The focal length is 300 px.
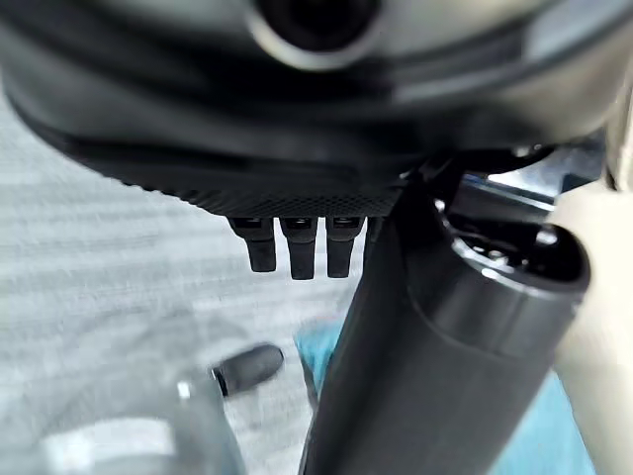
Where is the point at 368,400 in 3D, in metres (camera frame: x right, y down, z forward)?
(0.009, 0.035, 0.070)

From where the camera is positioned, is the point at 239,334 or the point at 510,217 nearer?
the point at 510,217

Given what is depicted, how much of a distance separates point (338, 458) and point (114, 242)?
0.69 meters

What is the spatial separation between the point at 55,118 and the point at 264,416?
0.65 metres

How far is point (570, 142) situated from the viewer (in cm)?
5.7

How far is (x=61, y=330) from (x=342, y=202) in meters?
0.70

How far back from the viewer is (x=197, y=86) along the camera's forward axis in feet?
0.15

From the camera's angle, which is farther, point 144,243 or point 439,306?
point 144,243

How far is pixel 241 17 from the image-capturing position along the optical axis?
3.8 centimetres

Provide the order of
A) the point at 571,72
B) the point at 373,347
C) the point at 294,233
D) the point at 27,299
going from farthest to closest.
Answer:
1. the point at 27,299
2. the point at 294,233
3. the point at 373,347
4. the point at 571,72

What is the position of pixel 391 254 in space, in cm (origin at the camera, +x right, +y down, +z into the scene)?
(1.3, 0.1, 6.5)

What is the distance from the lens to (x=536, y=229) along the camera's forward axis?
6.1 centimetres

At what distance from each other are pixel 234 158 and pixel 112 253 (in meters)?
0.68

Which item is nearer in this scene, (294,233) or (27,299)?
(294,233)

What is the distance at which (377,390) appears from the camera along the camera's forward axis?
2.67 inches

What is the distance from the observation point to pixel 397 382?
0.06m

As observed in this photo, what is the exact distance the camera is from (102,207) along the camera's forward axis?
614mm

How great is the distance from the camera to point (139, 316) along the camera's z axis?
580mm

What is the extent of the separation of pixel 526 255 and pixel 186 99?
0.227 ft

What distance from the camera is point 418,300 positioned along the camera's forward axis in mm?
57

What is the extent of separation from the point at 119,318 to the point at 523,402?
0.68 m

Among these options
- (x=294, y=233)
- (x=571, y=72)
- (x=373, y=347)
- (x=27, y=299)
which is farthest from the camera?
(x=27, y=299)

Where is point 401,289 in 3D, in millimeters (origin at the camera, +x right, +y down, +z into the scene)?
(14, 8, 60)
